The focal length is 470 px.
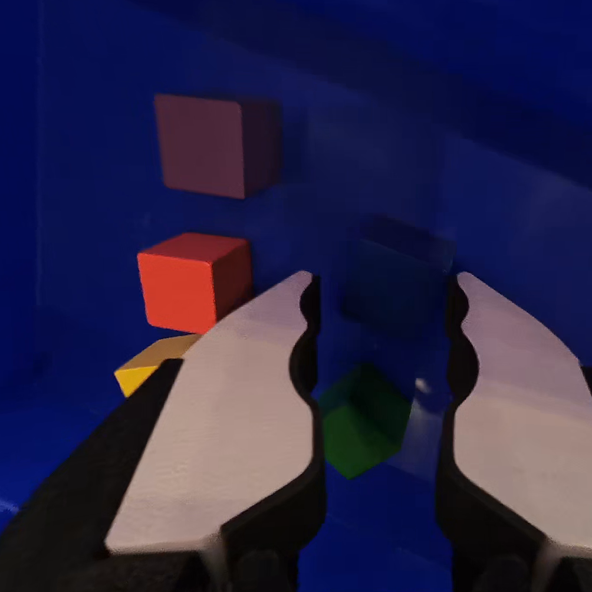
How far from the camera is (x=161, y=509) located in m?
0.070

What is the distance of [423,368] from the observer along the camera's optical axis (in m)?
0.164

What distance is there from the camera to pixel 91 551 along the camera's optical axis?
2.61 inches

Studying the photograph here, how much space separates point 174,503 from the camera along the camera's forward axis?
7.0 cm

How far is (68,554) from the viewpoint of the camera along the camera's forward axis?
0.066 metres

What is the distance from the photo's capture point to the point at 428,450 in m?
0.177

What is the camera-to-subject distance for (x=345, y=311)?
138mm

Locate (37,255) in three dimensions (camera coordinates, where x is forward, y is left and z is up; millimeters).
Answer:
(209, 95, 15)

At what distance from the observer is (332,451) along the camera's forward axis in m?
0.158

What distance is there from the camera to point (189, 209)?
0.176m

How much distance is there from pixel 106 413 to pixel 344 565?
0.125 m

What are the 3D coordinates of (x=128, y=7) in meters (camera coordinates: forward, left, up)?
(0.156, 0.046, 0.085)

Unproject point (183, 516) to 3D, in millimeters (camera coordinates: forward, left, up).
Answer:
(69, 14, -30)
